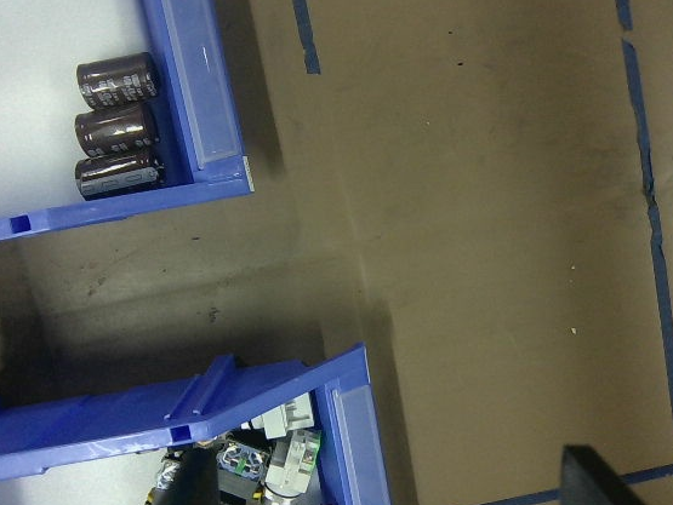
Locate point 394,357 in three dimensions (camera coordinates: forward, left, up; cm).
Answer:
(44.3, -4.6, -8.4)

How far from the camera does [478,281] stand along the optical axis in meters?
0.436

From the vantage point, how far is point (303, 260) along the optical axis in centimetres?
43.2

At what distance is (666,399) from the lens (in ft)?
1.477

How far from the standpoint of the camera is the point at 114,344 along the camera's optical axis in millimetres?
440

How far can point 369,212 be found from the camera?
428 millimetres

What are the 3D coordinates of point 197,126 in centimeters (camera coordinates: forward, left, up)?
(32.3, 8.0, 7.2)

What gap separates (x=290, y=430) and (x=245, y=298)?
10.6 cm

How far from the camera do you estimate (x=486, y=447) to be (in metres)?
0.453

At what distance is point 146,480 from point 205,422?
181 millimetres

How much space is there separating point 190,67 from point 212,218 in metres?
0.135

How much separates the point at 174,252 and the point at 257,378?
0.117 metres

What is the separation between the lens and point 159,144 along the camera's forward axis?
1.299ft

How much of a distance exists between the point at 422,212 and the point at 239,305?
159 mm

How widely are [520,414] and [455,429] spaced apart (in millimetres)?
54

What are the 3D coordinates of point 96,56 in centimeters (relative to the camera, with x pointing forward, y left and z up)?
(40.8, 17.3, 14.1)

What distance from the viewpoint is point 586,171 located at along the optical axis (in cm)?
42.6

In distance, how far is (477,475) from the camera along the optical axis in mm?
456
